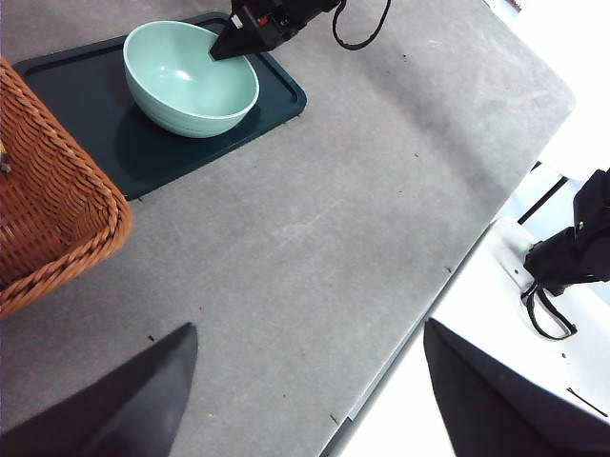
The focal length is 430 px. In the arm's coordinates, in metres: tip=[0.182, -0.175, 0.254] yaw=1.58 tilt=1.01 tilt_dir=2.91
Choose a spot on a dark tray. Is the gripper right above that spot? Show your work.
Dark tray: at (81, 85)
Where the gripper would land: (199, 452)
Error right in the image ≈ -0.154 m
Error up in the image ≈ 0.300 m
Image right, in the arm's axes = (cos(yaw), sin(yaw)) = (cos(1.58), sin(1.58)) = (-0.009, 1.000)
Image up, in the arm's axes = (-sin(yaw), cos(yaw)) = (-1.000, -0.009)
Move = error right · image right + error up · image up = -0.154 · (-0.009, 1.000) + 0.300 · (-1.000, -0.009) = (-0.299, -0.157) m
New position = tip + move = (0.182, -0.175) + (-0.299, -0.157) = (-0.117, -0.332) m
Length of the move = √((-0.299)² + (-0.157)²) = 0.338 m
Lined up (within 0.02 m)? 0.338 ≥ 0.02, so no
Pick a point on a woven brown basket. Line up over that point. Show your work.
Woven brown basket: at (64, 214)
Where the gripper would land: (199, 452)
Error right in the image ≈ -0.126 m
Error up in the image ≈ 0.150 m
Image right, in the arm's axes = (cos(yaw), sin(yaw)) = (cos(1.58), sin(1.58)) = (-0.009, 1.000)
Image up, in the arm's axes = (-sin(yaw), cos(yaw)) = (-1.000, -0.009)
Move = error right · image right + error up · image up = -0.126 · (-0.009, 1.000) + 0.150 · (-1.000, -0.009) = (-0.149, -0.127) m
New position = tip + move = (0.182, -0.175) + (-0.149, -0.127) = (0.033, -0.302) m
Length of the move = √((-0.149)² + (-0.127)²) = 0.196 m
Lined up before moving (within 0.02 m)? 0.196 ≥ 0.02, so no
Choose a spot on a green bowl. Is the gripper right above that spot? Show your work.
Green bowl: at (197, 95)
Where the gripper would land: (199, 452)
Error right in the image ≈ -0.051 m
Error up in the image ≈ 0.331 m
Image right, in the arm's axes = (cos(yaw), sin(yaw)) = (cos(1.58), sin(1.58)) = (-0.009, 1.000)
Image up, in the arm's axes = (-sin(yaw), cos(yaw)) = (-1.000, -0.009)
Move = error right · image right + error up · image up = -0.051 · (-0.009, 1.000) + 0.331 · (-1.000, -0.009) = (-0.331, -0.054) m
New position = tip + move = (0.182, -0.175) + (-0.331, -0.054) = (-0.149, -0.229) m
Length of the move = √((-0.331)² + (-0.054)²) = 0.335 m
Lined up (within 0.02 m)? 0.335 ≥ 0.02, so no
